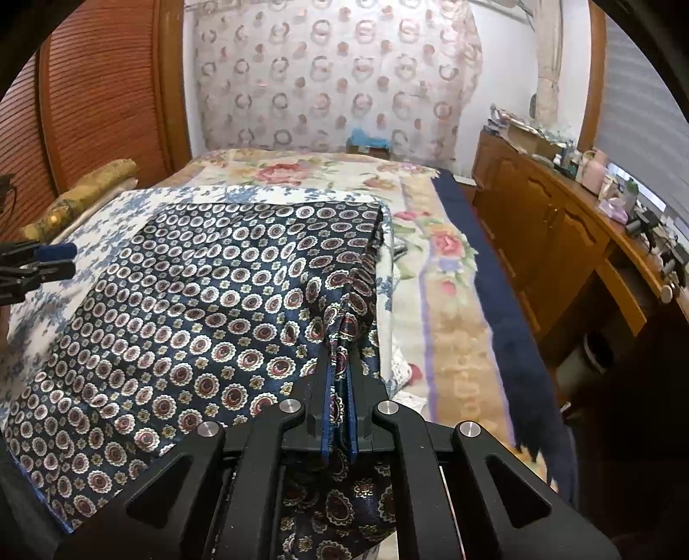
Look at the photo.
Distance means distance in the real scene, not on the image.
From pixel (362, 300) to pixel (535, 219) it is 54.0 inches.
Pixel (164, 175) has a depth from the camera of 45.4 inches.
In camera coordinates, pixel (392, 207) has a depth of 36.4 inches.
Pixel (352, 399) appears at a camera distance of 3.4 inches.
